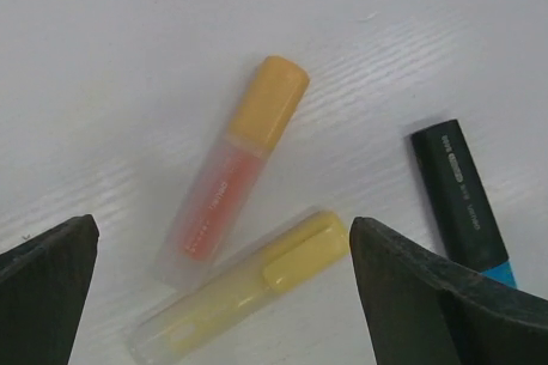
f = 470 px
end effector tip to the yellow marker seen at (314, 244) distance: 3 inches.
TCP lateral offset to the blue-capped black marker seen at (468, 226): Right by 4 inches.
